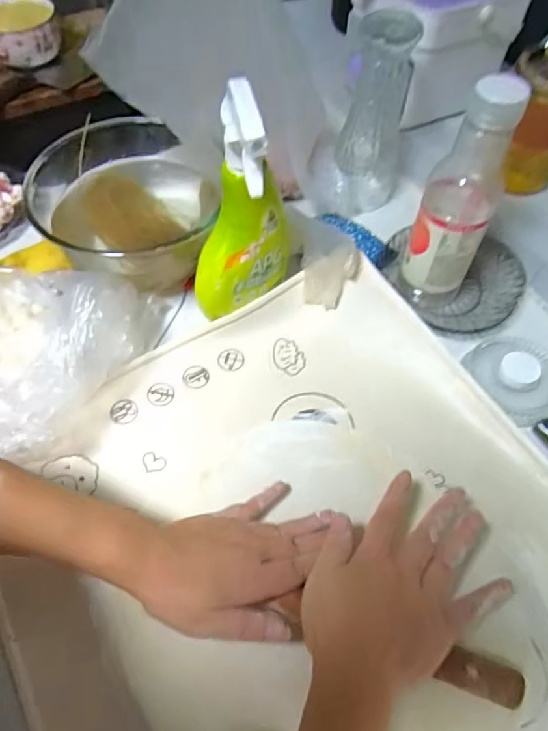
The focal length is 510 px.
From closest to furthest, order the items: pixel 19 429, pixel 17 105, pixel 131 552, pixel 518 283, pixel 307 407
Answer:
pixel 131 552 < pixel 19 429 < pixel 307 407 < pixel 518 283 < pixel 17 105

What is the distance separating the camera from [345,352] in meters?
0.506

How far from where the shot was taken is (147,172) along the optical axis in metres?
0.581

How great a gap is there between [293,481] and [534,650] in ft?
0.704

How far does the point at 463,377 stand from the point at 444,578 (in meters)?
0.200

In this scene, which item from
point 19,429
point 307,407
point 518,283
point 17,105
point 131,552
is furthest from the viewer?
point 17,105

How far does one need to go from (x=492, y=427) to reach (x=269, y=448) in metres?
0.198

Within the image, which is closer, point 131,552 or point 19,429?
point 131,552

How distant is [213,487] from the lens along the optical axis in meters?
0.422

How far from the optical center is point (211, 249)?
473mm

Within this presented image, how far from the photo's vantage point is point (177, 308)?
54.3 cm

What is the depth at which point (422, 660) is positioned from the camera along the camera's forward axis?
31.5 centimetres

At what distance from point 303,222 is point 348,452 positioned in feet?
0.777

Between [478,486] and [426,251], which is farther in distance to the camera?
[426,251]

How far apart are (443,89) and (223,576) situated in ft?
1.979

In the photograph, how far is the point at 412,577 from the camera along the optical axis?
0.341 meters

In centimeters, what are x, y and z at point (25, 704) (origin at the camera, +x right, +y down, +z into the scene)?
(-17.8, 24.2, 32.6)

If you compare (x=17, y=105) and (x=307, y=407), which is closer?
(x=307, y=407)

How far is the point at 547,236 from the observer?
572 millimetres

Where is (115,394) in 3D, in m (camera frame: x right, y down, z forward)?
(-0.151, 0.028, 0.474)

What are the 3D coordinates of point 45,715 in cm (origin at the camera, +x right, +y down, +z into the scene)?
(-16.5, 25.3, 33.0)

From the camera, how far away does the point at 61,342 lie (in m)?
0.411

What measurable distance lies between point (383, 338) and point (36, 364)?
12.47 inches
